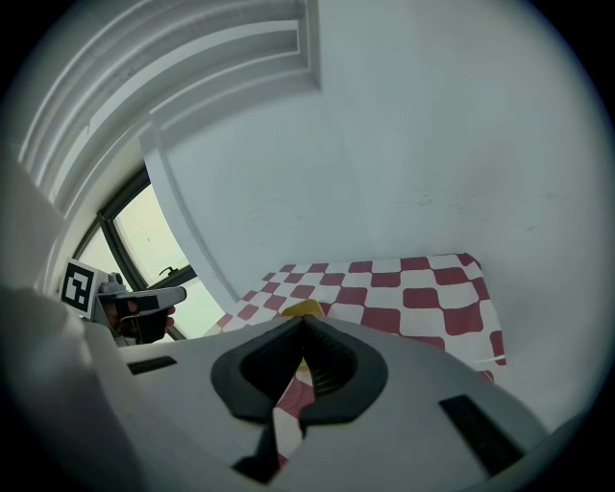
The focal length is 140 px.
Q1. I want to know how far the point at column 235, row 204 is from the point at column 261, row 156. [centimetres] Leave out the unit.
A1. 27.2

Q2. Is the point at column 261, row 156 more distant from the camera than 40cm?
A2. yes

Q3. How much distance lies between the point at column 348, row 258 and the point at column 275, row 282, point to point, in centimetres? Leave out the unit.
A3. 49.3

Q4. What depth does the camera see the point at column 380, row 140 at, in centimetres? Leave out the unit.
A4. 47.1

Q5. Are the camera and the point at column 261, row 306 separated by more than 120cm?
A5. no

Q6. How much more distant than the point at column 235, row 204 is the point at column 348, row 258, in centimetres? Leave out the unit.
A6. 21.7

